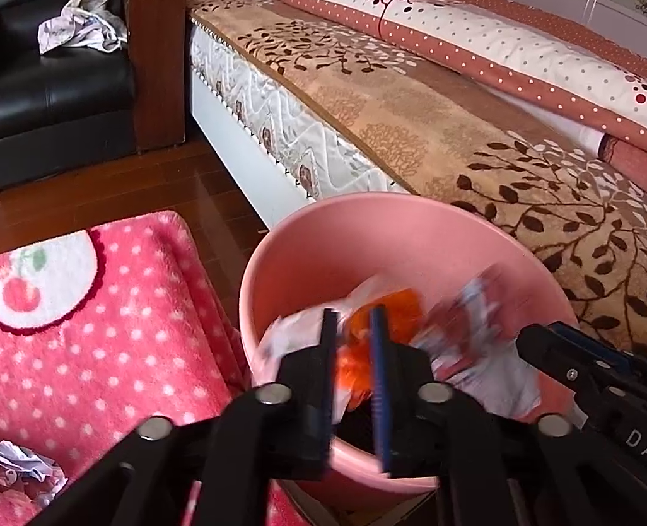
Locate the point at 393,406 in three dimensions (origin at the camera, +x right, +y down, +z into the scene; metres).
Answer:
(0.014, 0.030, 0.076)

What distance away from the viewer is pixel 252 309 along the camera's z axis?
205mm

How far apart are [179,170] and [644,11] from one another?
103.00 inches

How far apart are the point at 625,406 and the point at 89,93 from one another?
1.240 meters

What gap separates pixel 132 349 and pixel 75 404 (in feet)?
0.168

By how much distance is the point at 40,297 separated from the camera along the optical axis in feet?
0.709

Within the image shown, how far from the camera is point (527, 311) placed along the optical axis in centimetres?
26.8

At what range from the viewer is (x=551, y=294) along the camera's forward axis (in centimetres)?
24.6

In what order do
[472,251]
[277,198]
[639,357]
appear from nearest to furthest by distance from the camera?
[639,357] < [472,251] < [277,198]

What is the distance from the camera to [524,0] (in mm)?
1992

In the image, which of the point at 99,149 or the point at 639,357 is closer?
the point at 639,357

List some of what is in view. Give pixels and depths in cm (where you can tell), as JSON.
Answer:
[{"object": "pink polka-dot blanket", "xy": [68, 340], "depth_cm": 20.5}, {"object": "black armchair", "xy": [49, 87], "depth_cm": 82.8}, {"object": "pink bin", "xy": [289, 258], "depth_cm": 26.2}, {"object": "blurred orange wrapper", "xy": [396, 308]}, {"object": "bed", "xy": [478, 132], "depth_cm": 44.7}, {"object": "blurred crumpled printed paper", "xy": [478, 327]}]

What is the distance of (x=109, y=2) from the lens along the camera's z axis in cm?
101.6

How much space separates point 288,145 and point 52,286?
1.649 ft

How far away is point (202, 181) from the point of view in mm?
1110

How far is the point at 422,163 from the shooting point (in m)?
0.414

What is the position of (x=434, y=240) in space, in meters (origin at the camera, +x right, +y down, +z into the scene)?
(0.093, -0.018, 0.315)

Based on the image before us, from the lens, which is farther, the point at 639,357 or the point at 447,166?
the point at 447,166
